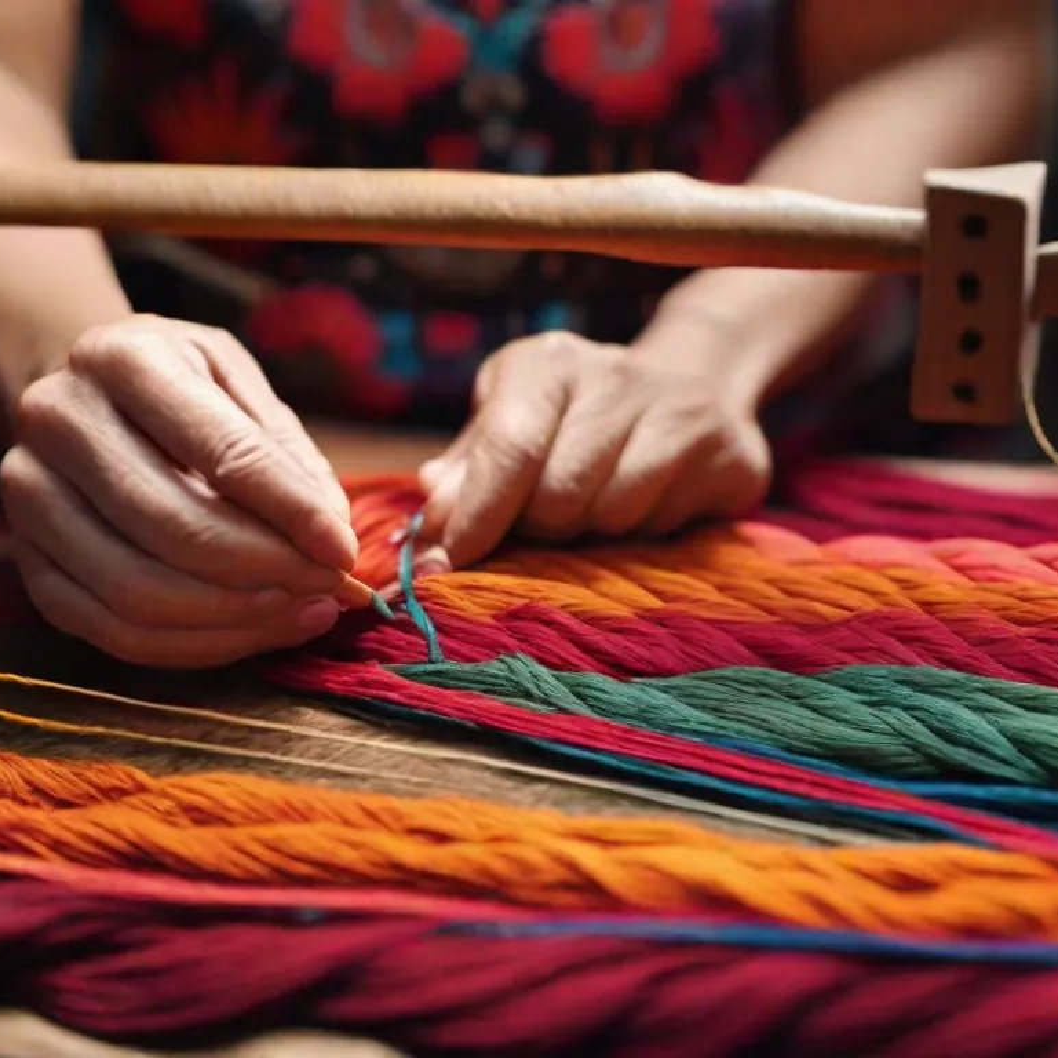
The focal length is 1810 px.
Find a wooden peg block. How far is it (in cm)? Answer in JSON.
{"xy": [978, 292], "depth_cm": 52.9}
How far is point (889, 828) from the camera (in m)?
0.523
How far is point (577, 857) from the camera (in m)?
0.505
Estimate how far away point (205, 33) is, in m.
0.715
